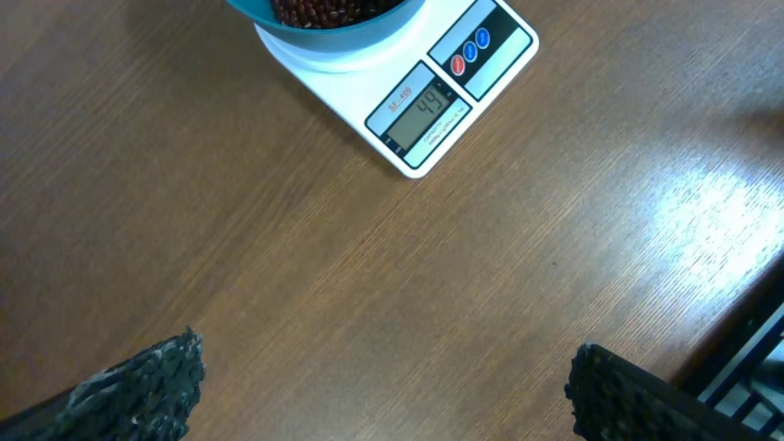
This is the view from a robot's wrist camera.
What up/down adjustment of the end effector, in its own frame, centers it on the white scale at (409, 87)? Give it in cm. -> 3.0 cm up.
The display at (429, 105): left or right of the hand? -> Right.
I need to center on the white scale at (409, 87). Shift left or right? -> Right.
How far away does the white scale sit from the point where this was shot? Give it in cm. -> 30.9 cm.
